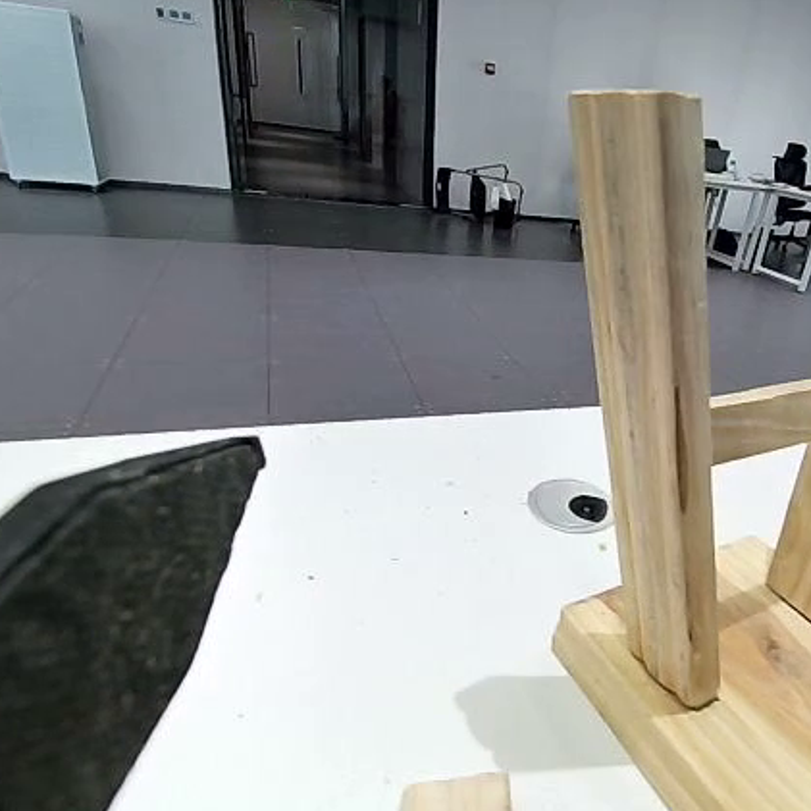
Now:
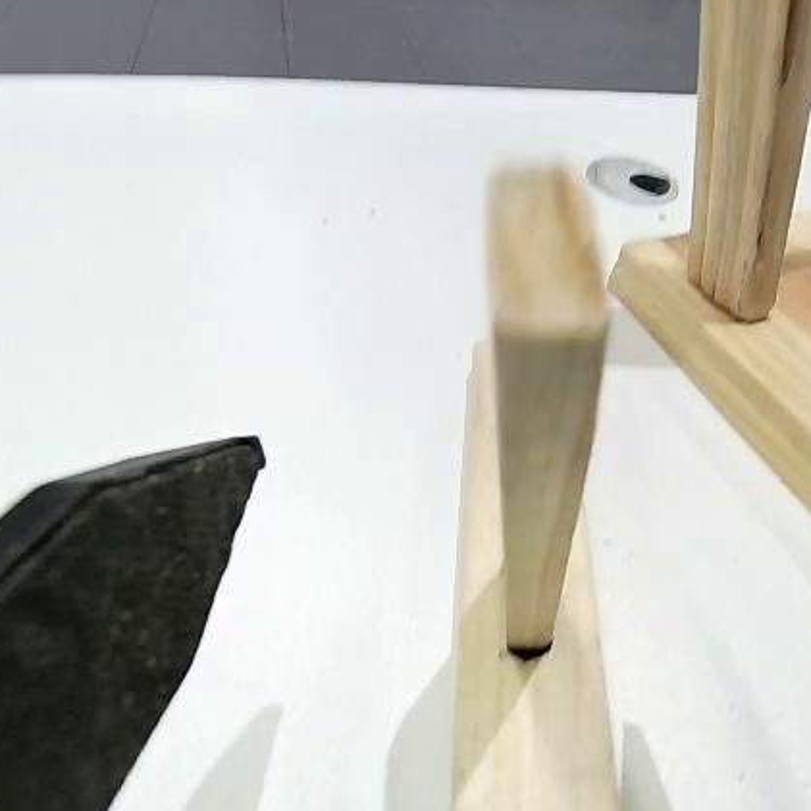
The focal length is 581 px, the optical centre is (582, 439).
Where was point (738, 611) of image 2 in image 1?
out of view
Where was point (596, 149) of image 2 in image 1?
[540, 475]
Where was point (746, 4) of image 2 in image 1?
[638, 454]
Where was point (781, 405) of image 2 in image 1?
out of view
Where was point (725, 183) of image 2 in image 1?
[647, 581]
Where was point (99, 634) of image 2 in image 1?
on the gripper
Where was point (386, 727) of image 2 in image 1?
out of view
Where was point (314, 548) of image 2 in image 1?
out of view
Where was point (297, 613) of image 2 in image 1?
out of view
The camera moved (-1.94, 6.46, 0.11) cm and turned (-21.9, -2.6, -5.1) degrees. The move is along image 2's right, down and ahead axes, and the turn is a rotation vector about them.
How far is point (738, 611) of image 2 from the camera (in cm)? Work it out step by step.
Same point in image 1: out of view, so can't triangulate
Estimated depth ≈ 18.4 cm
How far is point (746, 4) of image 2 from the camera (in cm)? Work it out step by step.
Same point in image 1: (638, 454)
Lens distortion: small
Without the rotation = (638, 454) rotated by (21.9, 2.6, 5.1) degrees = (678, 229)
Disparity in y = 229 - 4 = 225 px
Pixels from centre = 229 - 439 = -210 px
Depth = (focal length * move down - pixels from centre * move ahead) / disparity = (581 * 6.46 - (-210) * 0.11) / 225 = (3753.26 - (-23.1)) / 225 = 3776.36 / 225 = 16.8 cm
